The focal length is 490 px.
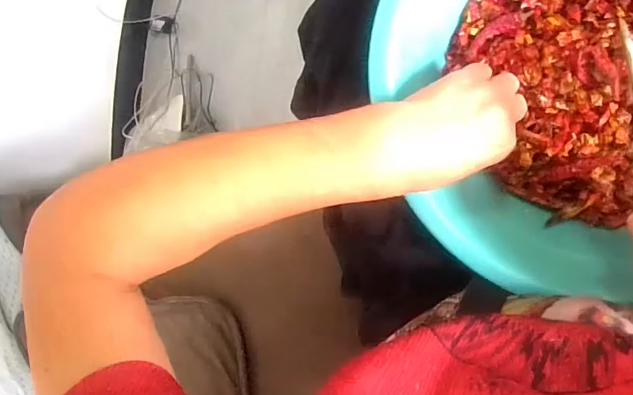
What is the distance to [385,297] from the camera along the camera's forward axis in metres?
0.469

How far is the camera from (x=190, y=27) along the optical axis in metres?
1.135

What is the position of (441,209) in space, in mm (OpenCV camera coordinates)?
(98, 9, 376)

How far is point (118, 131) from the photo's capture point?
1.104m

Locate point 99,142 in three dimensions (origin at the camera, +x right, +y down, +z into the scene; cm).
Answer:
(-57.6, -15.1, 117.6)

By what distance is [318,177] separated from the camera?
0.294m

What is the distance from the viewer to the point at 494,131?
12.70 inches

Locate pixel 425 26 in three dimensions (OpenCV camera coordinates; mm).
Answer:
(75, -132, 355)

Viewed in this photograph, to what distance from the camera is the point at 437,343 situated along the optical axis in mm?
290

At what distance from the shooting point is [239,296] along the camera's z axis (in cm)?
65.8

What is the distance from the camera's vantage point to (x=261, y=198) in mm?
283

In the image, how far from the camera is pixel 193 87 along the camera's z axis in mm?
1086
